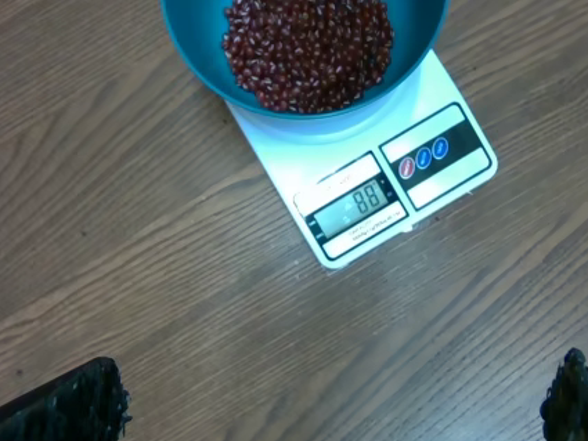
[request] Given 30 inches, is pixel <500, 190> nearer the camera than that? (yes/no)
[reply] yes
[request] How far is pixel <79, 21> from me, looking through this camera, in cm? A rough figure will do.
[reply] 39
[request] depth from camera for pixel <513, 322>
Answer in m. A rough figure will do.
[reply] 0.32
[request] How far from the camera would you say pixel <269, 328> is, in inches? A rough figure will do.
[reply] 14
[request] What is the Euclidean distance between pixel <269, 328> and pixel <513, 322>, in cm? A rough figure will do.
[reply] 19
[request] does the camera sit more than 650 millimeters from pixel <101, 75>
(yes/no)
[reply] no
